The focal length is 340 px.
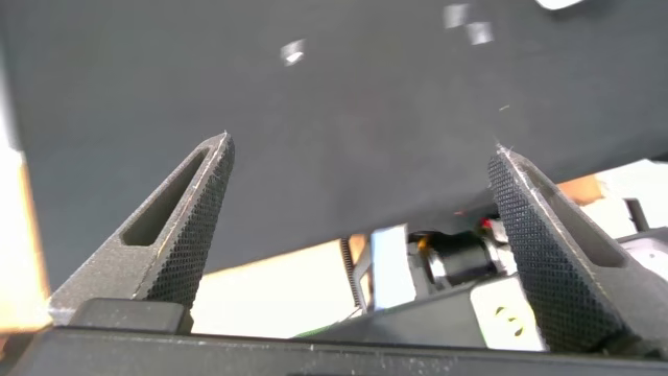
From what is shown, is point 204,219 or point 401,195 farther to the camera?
point 401,195

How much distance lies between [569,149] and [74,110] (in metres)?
0.590

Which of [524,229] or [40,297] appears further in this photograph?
[40,297]

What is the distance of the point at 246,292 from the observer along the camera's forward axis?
379mm

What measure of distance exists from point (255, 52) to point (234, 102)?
0.225 feet

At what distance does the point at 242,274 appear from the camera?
14.98 inches

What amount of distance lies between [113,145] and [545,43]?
0.537 metres

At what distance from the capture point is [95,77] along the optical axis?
407 mm

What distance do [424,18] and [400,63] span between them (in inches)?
2.62

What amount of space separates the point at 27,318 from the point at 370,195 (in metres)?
0.406

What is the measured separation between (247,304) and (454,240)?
0.801 ft

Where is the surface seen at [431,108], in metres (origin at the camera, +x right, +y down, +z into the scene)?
(0.124, -0.093, 0.400)

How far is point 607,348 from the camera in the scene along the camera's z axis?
2.65 inches

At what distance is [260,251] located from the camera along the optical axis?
381 millimetres

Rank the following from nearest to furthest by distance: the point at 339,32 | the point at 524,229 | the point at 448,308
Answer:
1. the point at 524,229
2. the point at 448,308
3. the point at 339,32

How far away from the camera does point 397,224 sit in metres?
0.382

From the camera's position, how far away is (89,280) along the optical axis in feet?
0.228

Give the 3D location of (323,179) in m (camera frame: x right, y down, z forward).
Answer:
(-0.005, -0.009, 0.390)

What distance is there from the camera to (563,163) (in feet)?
1.274

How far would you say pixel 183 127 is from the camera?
402 millimetres

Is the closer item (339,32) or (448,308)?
(448,308)

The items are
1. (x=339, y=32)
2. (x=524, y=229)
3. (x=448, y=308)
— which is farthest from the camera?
(x=339, y=32)

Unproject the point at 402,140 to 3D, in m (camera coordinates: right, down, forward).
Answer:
(0.088, -0.054, 0.395)
